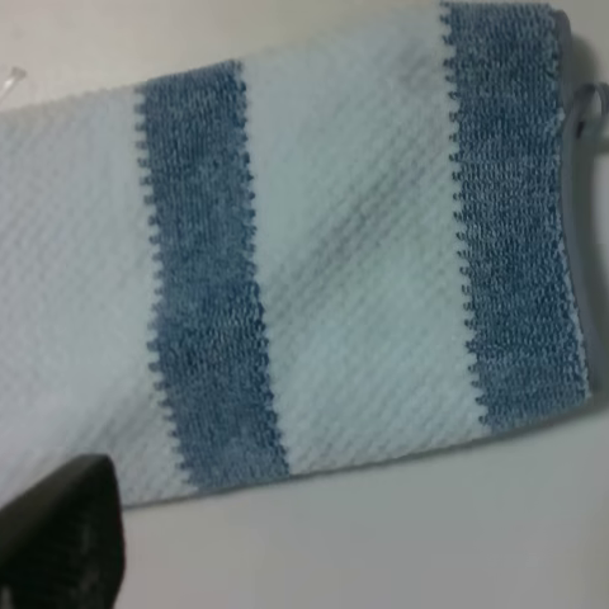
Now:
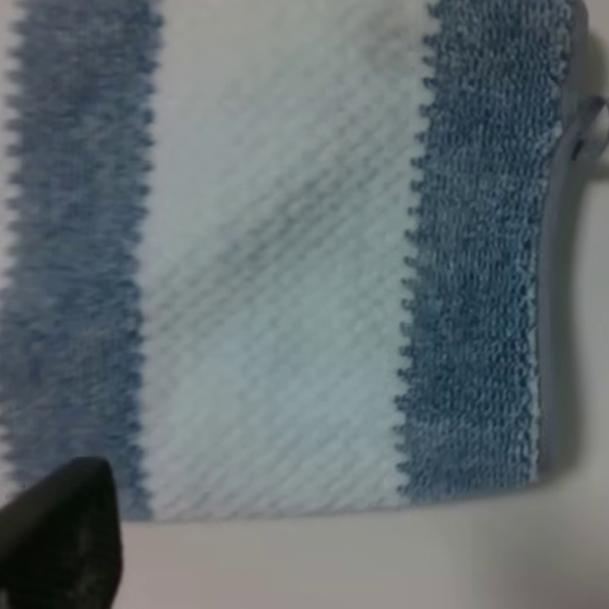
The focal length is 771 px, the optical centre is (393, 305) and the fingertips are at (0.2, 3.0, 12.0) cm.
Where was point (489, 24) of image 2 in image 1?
[492, 42]
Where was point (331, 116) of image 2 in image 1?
[382, 132]
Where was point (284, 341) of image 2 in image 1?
[372, 313]
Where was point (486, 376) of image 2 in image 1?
[535, 315]
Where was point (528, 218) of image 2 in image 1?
[549, 188]
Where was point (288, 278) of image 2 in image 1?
[368, 263]
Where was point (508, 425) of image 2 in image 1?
[559, 350]
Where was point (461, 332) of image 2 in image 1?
[510, 285]
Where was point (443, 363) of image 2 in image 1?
[499, 311]
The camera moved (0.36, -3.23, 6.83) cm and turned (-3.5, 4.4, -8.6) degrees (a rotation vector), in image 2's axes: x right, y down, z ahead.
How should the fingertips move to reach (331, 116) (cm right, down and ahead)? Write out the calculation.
Same point in image 1: (382, 132)
Lens distortion: small
With the camera's turn undone = (382, 132) rotated by (3.5, -4.4, 8.6) degrees = (352, 77)
Parallax in y = 77 − 116 = -39 px
Pixels from centre = 77 − 305 = -228 px
Depth = (focal length × move down − pixels from centre × move ahead) ÷ parallax = (771 × (-3.23) − (-228) × 6.83) ÷ (-39) = (-2490.33 − (-1557.24)) ÷ (-39) = -933.09 ÷ (-39) = 23.9 cm
Right of the camera = (x − centre x) × depth ÷ focal length = (331 − 393) × 23.9 ÷ 771 = -1.9 cm
Down from the camera = (y − centre y) × depth ÷ focal length = (116 − 305) × 23.9 ÷ 771 = -5.9 cm
Offset = (right, down, depth) − fingertips = (-1.9, -5.9, 23.9) − (0.2, 3.0, 12.0) = (-2.1, -8.9, 11.9) cm
Would closing now pinch that exact spot? no
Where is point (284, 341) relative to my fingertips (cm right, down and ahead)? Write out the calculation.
Same point in image 1: (372, 313)
Lens distortion: small
With the camera's turn undone = (372, 313) rotated by (3.5, -4.4, 8.6) degrees = (315, 258)
Parallax in y = 258 − 341 = -83 px
Pixels from centre = 258 − 305 = -47 px
Depth = (focal length × move down − pixels from centre × move ahead) ÷ parallax = (771 × (-3.23) − (-47) × 6.83) ÷ (-83) = (-2490.33 − (-321.01)) ÷ (-83) = -2169.32 ÷ (-83) = 26.1 cm
Right of the camera = (x − centre x) × depth ÷ focal length = (284 − 393) × 26.1 ÷ 771 = -3.7 cm
Down from the camera = (y − centre y) × depth ÷ focal length = (341 − 305) × 26.1 ÷ 771 = 1.2 cm
Offset = (right, down, depth) − fingertips = (-3.7, 1.2, 26.1) − (0.2, 3.0, 12.0) = (-3.9, -1.8, 14.1) cm
Would closing now pinch that exact spot? no
